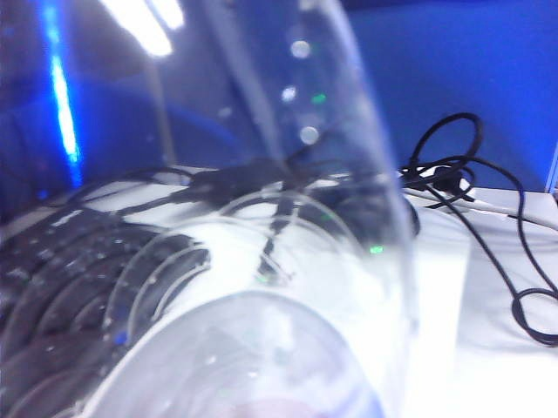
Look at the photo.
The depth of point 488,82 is 43.2 centimetres.
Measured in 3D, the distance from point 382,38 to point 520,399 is 39.0 centimetres.
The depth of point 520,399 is 24.3 centimetres.
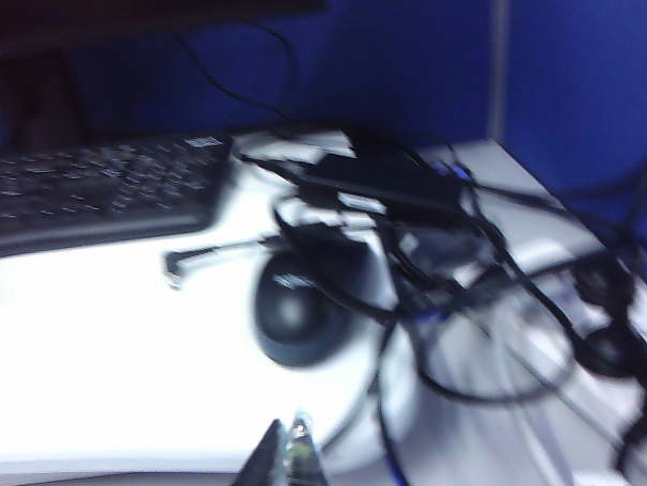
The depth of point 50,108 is 49.8 centimetres.
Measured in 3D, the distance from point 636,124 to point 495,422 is 25.8 centimetres.
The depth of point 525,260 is 37.7 centimetres.
